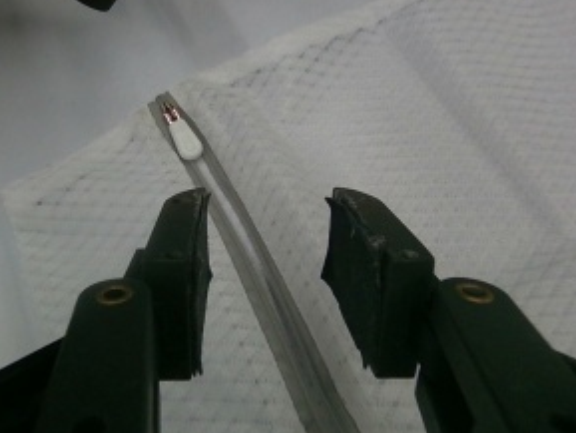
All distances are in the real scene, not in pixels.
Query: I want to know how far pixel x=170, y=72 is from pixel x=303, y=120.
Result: 7.5 cm
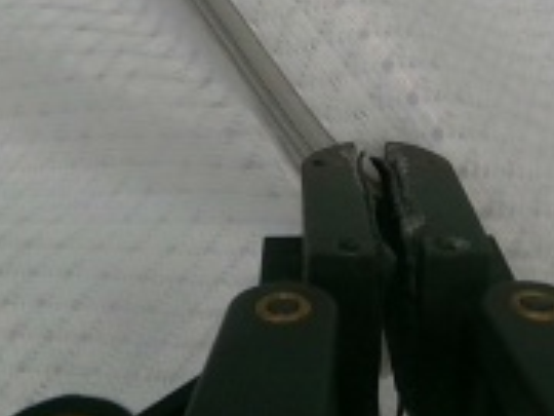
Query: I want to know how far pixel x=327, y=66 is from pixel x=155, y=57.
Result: 3.9 cm
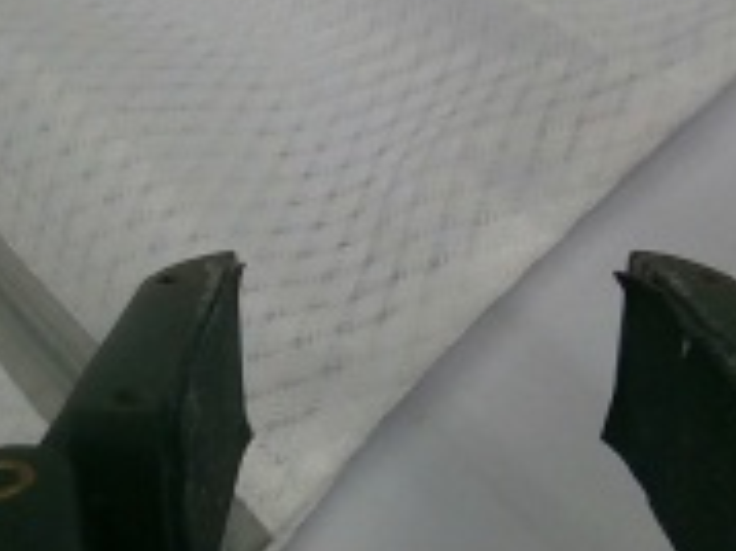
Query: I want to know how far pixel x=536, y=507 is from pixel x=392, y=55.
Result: 9.6 cm
